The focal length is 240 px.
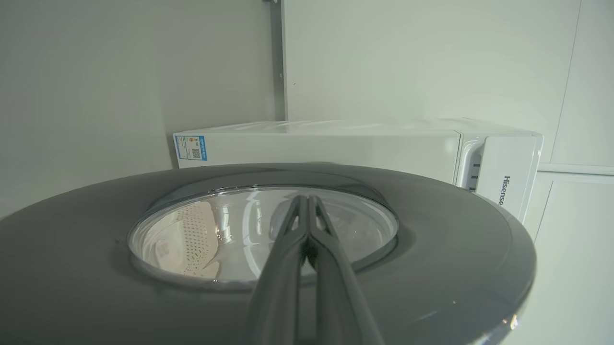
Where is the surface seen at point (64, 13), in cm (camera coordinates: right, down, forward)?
(-49.7, -31.6, 44.6)

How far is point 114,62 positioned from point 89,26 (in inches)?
3.27

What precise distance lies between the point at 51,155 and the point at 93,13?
12.94 inches

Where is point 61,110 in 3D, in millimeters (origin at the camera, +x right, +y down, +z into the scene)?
(-493, -114, 448)

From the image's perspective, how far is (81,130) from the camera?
0.482m

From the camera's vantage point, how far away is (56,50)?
1.435 feet

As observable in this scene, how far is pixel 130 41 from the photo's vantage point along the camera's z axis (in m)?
0.576

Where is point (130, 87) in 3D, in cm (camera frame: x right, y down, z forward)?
(-44.5, -20.1, 58.0)

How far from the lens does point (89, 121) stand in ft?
1.628

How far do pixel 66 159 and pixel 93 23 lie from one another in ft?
1.019

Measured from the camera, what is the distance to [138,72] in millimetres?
596

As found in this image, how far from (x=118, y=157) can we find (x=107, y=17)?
13.09 inches

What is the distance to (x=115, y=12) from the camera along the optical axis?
0.541m

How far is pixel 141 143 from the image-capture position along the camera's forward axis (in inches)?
23.81

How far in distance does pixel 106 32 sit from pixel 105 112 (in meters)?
0.189

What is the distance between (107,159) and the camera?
0.528m

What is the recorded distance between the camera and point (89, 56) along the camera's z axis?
49.4 cm
